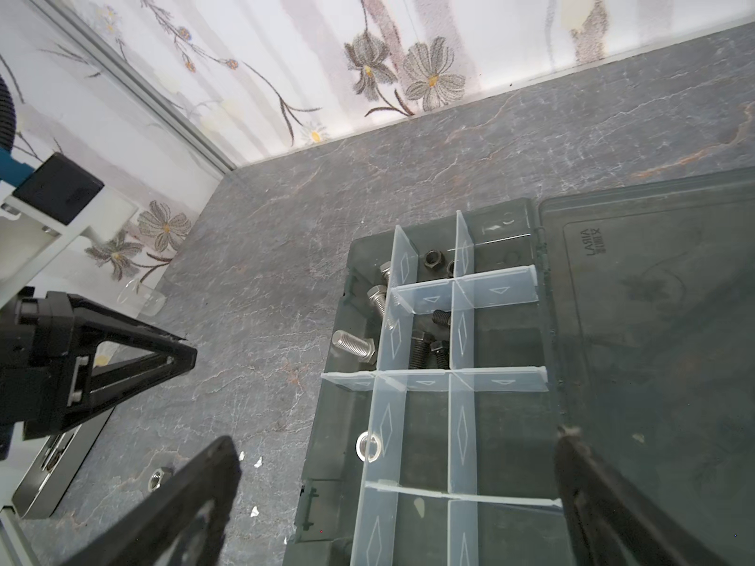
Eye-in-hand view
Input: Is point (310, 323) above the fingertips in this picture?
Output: Yes
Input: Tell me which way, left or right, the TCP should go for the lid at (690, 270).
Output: Right
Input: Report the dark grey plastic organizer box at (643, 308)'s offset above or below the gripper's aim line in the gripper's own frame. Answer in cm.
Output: Down by 4.2 cm
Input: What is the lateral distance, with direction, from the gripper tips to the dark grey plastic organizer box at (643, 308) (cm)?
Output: Right by 19.2 cm
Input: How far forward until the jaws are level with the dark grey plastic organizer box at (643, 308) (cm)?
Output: 14.7 cm
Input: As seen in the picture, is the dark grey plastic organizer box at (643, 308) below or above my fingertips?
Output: Above
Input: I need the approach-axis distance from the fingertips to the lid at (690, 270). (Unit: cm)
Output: 15.6 cm
